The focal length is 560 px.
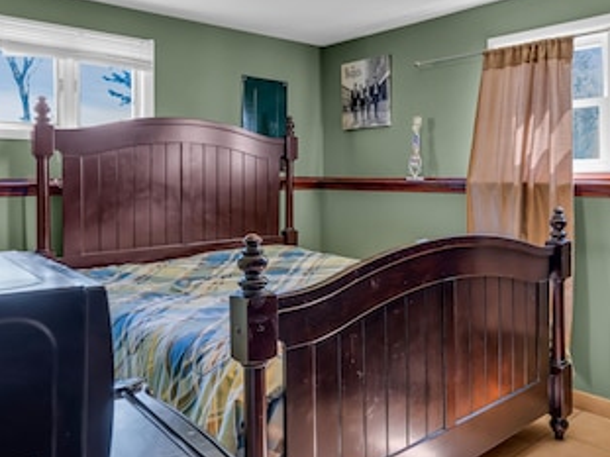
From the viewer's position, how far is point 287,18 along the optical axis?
12.5 feet

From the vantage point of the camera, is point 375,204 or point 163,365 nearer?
point 163,365

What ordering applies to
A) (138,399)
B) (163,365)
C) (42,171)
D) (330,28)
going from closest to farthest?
1. (138,399)
2. (163,365)
3. (42,171)
4. (330,28)

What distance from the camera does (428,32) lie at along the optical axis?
3.63 metres

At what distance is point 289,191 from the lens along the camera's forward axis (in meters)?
4.16

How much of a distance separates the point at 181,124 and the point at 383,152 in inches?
54.5

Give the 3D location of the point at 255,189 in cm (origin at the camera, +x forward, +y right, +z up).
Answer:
(405, -31, 29)

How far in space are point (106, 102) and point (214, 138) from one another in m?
0.66

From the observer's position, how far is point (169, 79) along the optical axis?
3874 millimetres

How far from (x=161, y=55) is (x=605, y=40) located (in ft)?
9.03

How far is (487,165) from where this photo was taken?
3.13 meters

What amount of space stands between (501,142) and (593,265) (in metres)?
0.84

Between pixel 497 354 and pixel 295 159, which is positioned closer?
pixel 497 354

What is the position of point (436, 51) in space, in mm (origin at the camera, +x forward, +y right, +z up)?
(3566, 879, 1177)

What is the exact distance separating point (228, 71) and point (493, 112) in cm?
197

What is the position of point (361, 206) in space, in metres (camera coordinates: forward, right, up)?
(4.24, 0.45, 0.17)

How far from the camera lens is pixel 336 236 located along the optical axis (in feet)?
14.7

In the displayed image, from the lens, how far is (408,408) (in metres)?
1.96

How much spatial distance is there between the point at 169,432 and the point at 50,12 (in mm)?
3206

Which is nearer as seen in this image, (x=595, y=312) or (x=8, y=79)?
(x=595, y=312)

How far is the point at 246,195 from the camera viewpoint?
13.1 ft

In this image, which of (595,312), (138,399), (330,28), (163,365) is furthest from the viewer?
(330,28)

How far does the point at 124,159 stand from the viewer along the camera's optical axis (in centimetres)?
352
